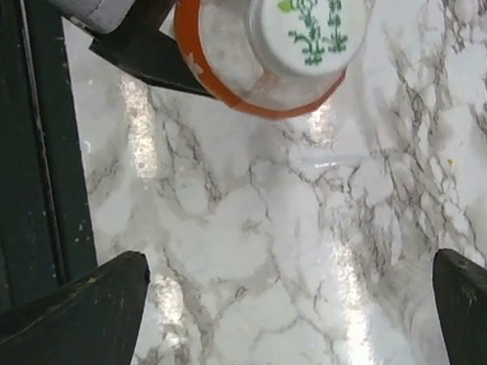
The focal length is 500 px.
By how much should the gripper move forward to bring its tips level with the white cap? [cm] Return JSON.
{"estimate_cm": 3.7}
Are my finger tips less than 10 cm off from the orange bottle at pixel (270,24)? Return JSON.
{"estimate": true}
